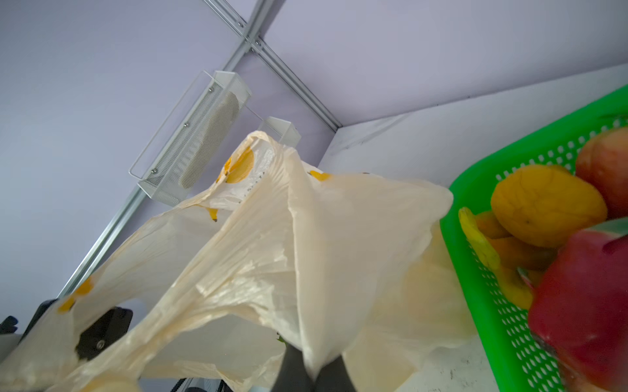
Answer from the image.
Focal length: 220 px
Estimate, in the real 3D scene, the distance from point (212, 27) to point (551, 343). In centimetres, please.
82.1 cm
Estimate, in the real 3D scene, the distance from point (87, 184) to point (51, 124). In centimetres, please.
13.6 cm
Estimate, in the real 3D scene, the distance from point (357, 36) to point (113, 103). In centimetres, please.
59.7 cm
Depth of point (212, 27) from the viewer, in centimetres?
61.8 cm
